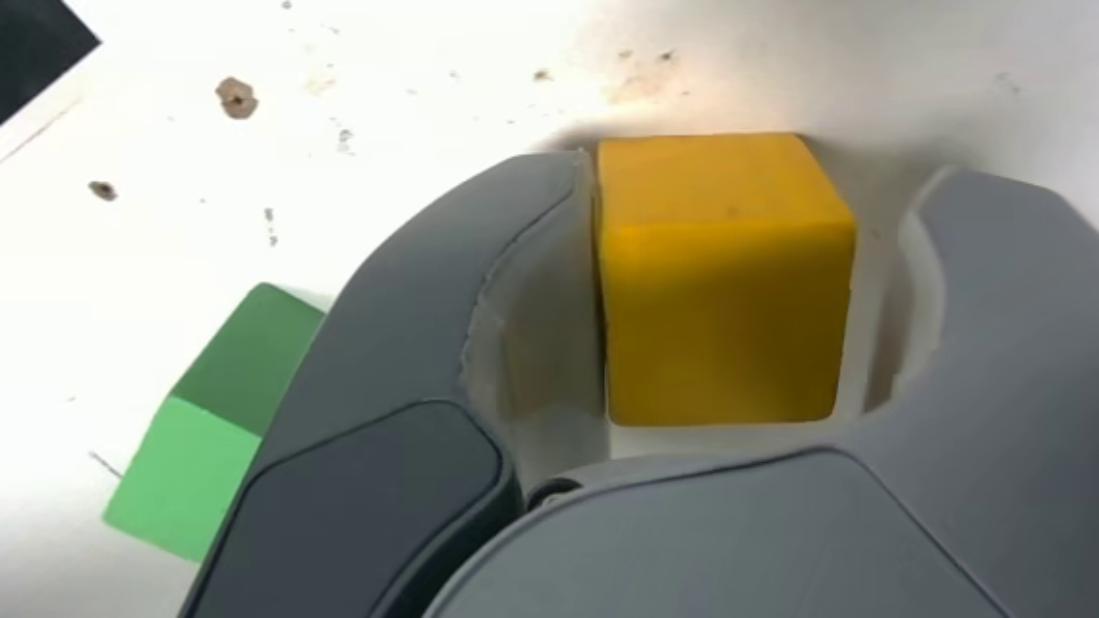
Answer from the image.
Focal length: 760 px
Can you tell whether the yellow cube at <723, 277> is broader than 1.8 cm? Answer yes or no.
Yes

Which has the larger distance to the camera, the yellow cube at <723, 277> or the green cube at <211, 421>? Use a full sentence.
Between the yellow cube at <723, 277> and the green cube at <211, 421>, the greater distance from the camera belongs to the green cube.

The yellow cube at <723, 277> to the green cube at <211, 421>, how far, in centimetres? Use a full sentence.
A string stretched from the yellow cube at <723, 277> to the green cube at <211, 421> would measure 9.5 cm.

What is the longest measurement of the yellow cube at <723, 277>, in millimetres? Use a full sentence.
Judging from the image, the yellow cube at <723, 277> is about 54 mm long.

